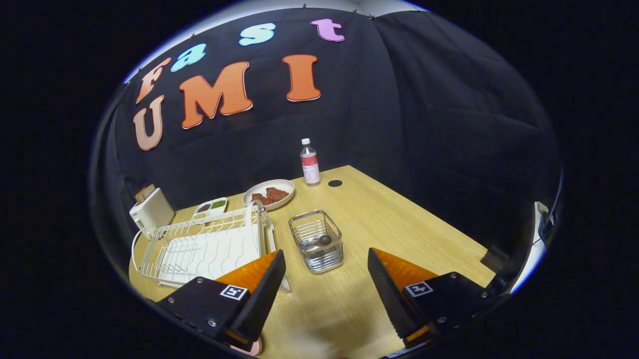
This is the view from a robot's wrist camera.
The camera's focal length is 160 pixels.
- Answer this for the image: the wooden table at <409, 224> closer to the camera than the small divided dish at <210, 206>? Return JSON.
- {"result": true}
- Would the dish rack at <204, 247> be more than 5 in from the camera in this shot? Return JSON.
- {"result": true}
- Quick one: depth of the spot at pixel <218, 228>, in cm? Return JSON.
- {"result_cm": 37.5}
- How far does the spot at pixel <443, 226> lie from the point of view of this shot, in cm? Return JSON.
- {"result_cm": 30.1}
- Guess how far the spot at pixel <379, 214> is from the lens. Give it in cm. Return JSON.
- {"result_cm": 38.9}
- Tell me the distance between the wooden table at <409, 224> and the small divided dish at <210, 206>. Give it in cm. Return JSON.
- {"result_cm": 64.5}
